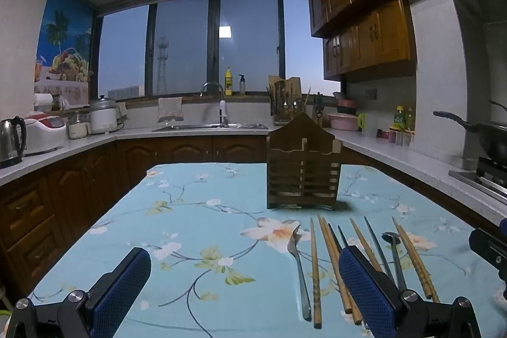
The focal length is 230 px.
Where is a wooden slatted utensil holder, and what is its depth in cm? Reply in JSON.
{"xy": [302, 177], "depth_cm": 42.4}
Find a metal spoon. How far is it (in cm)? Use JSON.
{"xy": [390, 237], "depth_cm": 31.8}
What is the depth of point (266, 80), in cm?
202.0
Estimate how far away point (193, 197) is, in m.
0.49
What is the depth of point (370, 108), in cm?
162.2
